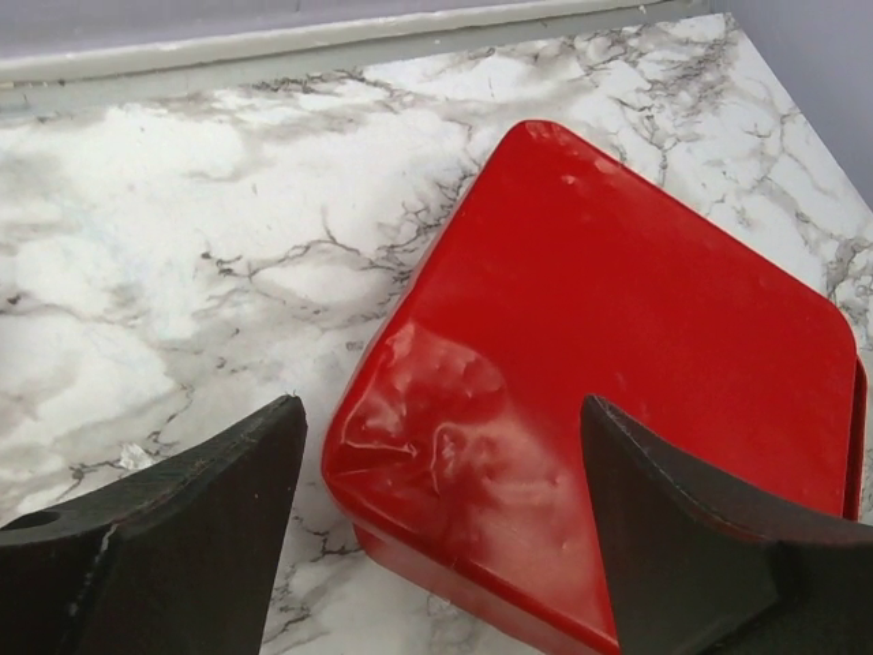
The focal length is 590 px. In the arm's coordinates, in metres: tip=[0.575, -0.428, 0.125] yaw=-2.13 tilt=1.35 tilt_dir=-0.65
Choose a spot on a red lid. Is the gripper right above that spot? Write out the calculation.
Red lid: at (585, 292)
Where the gripper would land: (402, 444)
Offset right in the picture ~ 0.067 m
Offset up in the picture ~ 0.063 m
Picture right, in the arm's axes = (cos(yaw), sin(yaw)) = (cos(-2.13), sin(-2.13)) = (-0.531, -0.848)
Picture up, in the arm's axes = (-sin(yaw), cos(yaw)) = (0.848, -0.531)
Move = offset right * picture right + offset up * picture up = 0.067 * (-0.531, -0.848) + 0.063 * (0.848, -0.531) = (0.018, -0.090) m
Target = tip + move = (0.575, -0.428) + (0.018, -0.090) = (0.593, -0.518) m
Length of the move = sqrt(0.018**2 + (-0.090)**2) = 0.092 m
Lined up (within 0.02 m)? 0.092 >= 0.02, so no
